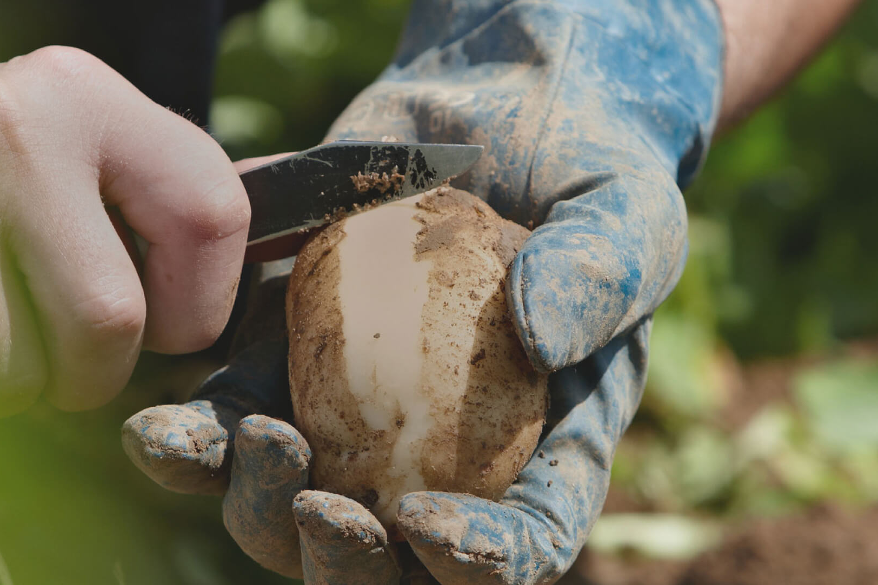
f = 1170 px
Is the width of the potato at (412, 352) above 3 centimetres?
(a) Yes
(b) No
a
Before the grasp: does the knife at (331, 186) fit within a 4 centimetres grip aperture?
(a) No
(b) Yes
b
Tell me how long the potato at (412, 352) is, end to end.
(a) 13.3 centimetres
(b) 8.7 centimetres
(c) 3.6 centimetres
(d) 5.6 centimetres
b
